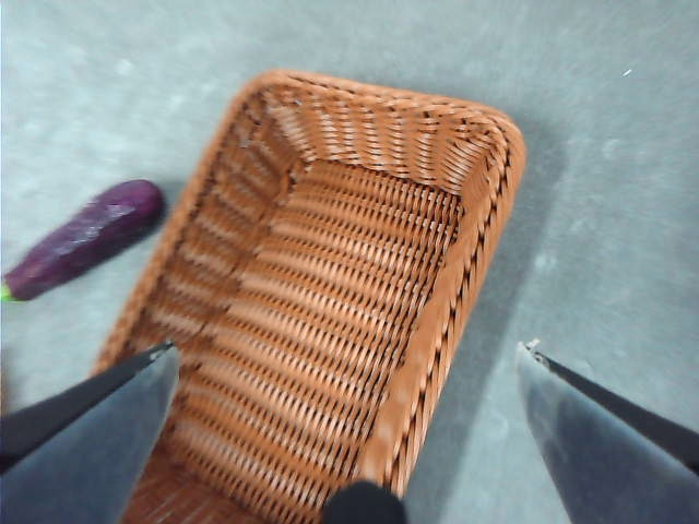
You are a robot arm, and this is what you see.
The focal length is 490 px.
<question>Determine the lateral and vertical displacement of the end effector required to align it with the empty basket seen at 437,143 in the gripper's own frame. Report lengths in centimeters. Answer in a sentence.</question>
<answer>Aligning the claw with the empty basket seen at 437,143 in gripper coordinates takes 4.8 cm right and 3.1 cm up.</answer>
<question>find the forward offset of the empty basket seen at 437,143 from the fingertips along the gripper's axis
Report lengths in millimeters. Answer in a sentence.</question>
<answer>Projected onto the approach axis, the distance from the fingertips to the empty basket seen at 437,143 comes to 184 mm.</answer>
